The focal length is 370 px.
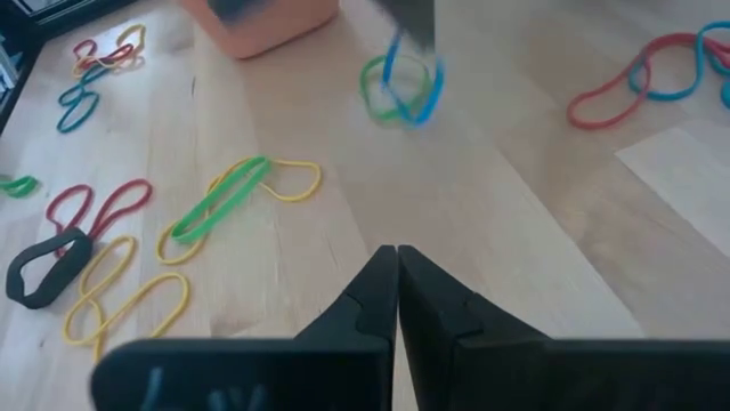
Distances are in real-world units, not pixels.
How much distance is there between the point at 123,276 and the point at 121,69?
0.29 metres

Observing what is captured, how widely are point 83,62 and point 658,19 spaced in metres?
0.58

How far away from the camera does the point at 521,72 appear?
249mm

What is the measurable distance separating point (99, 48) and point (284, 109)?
1.117ft

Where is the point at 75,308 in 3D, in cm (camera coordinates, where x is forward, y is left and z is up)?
(23.0, 18.1, -6.5)

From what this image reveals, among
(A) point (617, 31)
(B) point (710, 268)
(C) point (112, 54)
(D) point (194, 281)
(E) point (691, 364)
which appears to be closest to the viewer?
(E) point (691, 364)

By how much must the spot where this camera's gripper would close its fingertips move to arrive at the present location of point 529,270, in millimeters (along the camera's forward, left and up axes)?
(65, -67, -12)

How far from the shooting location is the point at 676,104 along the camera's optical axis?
204 millimetres

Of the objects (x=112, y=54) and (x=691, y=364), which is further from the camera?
(x=112, y=54)

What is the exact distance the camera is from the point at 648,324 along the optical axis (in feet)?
0.49

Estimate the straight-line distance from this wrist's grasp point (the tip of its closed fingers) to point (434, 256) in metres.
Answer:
0.09

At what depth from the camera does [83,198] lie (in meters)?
0.29

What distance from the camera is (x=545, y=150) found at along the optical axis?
209mm

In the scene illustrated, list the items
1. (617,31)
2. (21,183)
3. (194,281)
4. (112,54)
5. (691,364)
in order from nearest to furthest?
1. (691,364)
2. (194,281)
3. (617,31)
4. (21,183)
5. (112,54)

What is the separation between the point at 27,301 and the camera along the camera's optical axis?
0.762 ft

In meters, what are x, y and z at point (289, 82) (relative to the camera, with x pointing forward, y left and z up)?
(0.313, 0.064, 0.104)

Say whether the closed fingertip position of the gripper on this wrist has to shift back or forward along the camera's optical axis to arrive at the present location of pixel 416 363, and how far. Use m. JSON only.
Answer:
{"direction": "back", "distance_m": 0.025}

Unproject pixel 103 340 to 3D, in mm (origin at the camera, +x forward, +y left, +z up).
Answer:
(212, 151, -78)

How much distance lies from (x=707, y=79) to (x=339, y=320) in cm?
26.1

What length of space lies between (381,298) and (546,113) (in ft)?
0.66

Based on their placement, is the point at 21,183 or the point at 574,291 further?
the point at 21,183

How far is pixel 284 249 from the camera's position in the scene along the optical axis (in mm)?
216

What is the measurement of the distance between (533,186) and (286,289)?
14.3cm

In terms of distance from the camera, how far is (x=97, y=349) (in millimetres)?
209

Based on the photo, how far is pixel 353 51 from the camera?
314 mm

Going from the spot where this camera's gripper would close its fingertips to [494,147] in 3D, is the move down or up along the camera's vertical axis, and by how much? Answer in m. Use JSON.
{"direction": "up", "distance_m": 0.053}

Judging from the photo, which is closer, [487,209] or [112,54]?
[487,209]
